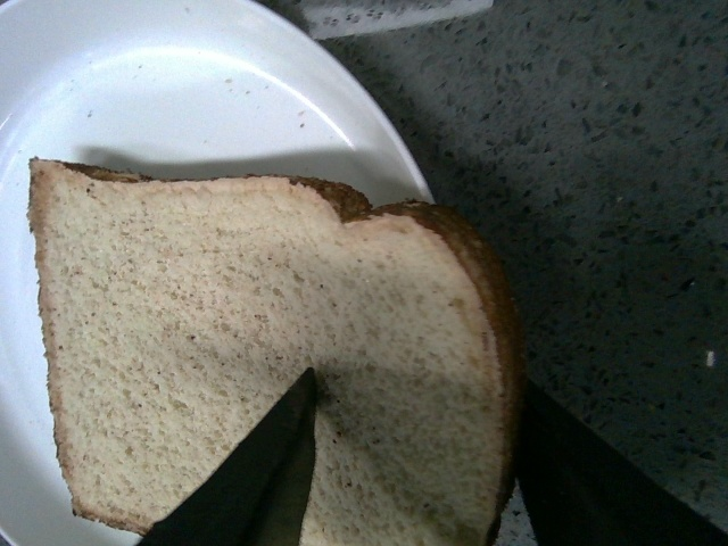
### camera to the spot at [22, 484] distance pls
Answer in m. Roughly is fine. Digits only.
0.16

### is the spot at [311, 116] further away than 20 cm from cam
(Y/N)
N

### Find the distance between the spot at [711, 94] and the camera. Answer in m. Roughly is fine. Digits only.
0.10

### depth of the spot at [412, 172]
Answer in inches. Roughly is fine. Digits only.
4

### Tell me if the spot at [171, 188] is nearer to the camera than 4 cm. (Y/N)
N

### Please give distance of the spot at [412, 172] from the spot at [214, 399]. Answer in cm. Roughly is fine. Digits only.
8

